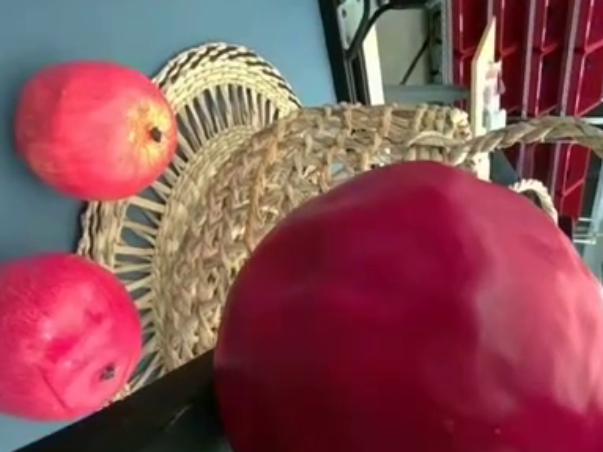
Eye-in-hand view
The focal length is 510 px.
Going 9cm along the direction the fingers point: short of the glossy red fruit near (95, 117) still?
Yes

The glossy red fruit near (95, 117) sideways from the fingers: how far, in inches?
Left by 5.3in

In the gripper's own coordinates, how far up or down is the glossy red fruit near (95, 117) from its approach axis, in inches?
Up by 1.5in

